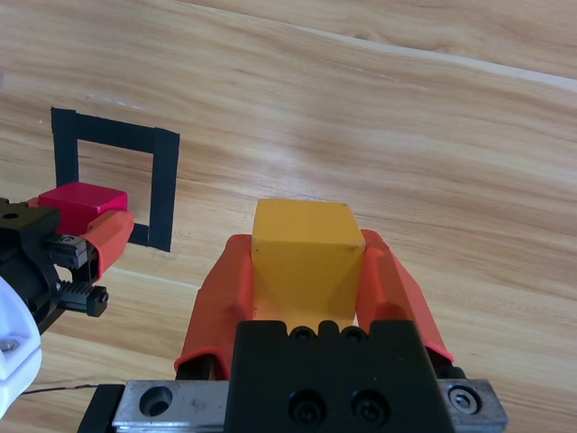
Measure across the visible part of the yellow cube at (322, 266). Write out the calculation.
Actual size ≈ 3.9 cm
Endpoints: (253, 263), (360, 269)
Apparent size = sqrt((360 - 253)^2 + (269 - 263)^2) = 107 px
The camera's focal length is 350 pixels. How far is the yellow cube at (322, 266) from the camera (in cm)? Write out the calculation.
Depth = focal length * actual size / apparent size = 350 * 3.9 / 107 = 12.8 cm
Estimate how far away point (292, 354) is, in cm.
7.4
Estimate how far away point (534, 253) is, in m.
0.275
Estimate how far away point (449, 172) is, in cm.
25.9
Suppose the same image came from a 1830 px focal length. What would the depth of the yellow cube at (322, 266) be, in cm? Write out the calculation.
Depth = focal length * actual size / apparent size = 1830 * 3.9 / 107 = 66.7 cm
